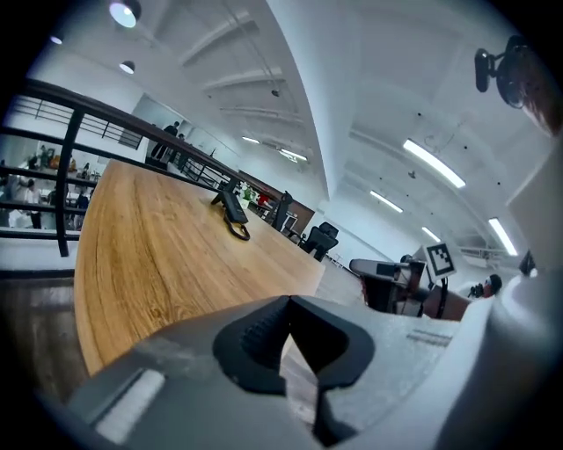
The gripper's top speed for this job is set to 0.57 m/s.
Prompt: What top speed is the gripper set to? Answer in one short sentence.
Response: The gripper's top speed is set to 0.57 m/s.

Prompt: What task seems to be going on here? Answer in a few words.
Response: Approaching a black object with a gripper

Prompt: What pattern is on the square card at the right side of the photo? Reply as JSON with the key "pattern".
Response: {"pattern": "black and white square marker"}

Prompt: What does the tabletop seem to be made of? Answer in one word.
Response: Wood

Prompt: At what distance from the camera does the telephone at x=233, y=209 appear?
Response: 0.6m

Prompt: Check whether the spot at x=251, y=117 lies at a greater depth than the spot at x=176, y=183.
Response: yes

